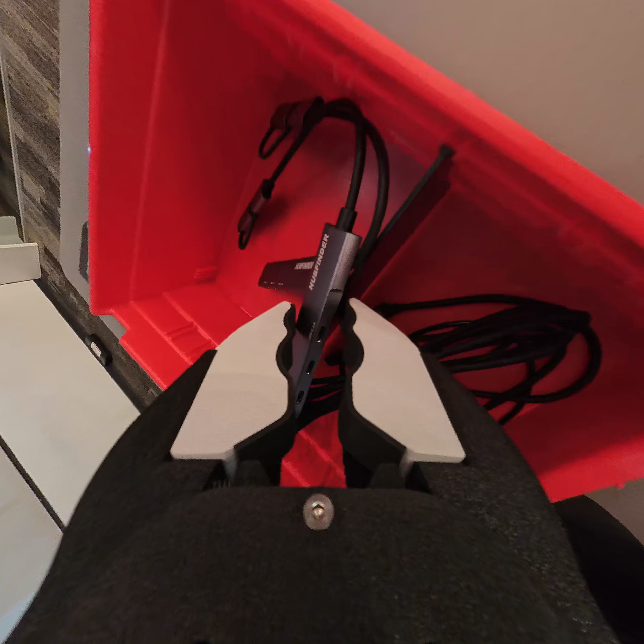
deeper object, point (411, 368) vs point (317, 120): point (317, 120)
deeper object, point (637, 441) vs point (255, 156): point (255, 156)
deeper object, point (177, 248) vs point (639, 194): point (177, 248)
distance camera to point (606, 259): 83 millimetres
Euclidean point (639, 194)–point (317, 120): 153 millimetres
spatial distance point (255, 156) to point (637, 441): 270 millimetres
Euclidean point (606, 259)–point (177, 248): 245 millimetres
